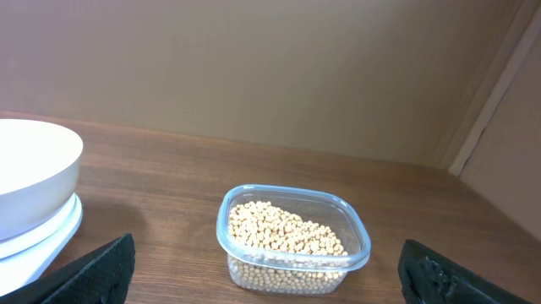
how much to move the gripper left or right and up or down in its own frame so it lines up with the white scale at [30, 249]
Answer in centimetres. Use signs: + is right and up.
(-22.6, -12.1)

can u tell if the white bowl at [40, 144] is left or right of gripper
left

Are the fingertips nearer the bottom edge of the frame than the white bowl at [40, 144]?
yes

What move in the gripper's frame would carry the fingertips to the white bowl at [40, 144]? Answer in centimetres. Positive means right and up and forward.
(-27.4, -5.7, 22.5)

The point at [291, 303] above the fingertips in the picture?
no

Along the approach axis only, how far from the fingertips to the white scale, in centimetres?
12.3

